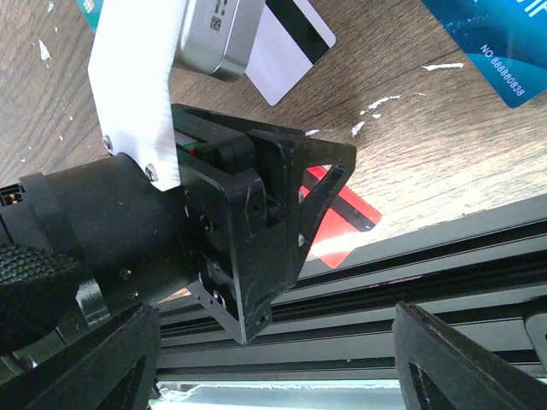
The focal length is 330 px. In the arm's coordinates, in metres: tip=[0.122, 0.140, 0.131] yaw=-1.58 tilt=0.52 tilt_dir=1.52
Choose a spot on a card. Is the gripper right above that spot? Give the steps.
Card: pixel (500, 33)
Going straight down, the gripper lands at: (382, 189)
Error right in the image: about 0.039 m
Error up in the image: about 0.080 m
Image right, in the arm's axes = (cos(yaw), sin(yaw)) = (cos(-1.58), sin(-1.58)) = (-0.009, -1.000)
Image up, in the arm's axes = (-sin(yaw), cos(yaw)) = (1.000, -0.009)
Move = error right * image right + error up * image up = 0.039 * (-0.009, -1.000) + 0.080 * (1.000, -0.009) = (0.080, -0.040) m
New position = tip + move = (0.122, 0.140) + (0.080, -0.040) = (0.202, 0.100) m
Length of the move = sqrt(0.080^2 + (-0.040)^2) = 0.089 m
Lined up (within 0.02 m)? 0.089 >= 0.02, so no
